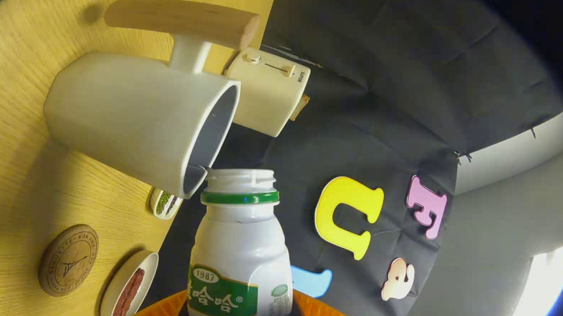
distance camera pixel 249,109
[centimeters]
about 47.7 cm
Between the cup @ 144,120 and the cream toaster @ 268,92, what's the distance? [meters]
about 0.381 m
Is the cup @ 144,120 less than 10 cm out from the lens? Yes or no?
yes
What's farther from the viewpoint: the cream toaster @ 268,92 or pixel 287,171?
pixel 287,171
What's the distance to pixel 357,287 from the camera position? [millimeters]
about 745 mm
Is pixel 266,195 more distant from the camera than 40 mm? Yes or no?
yes
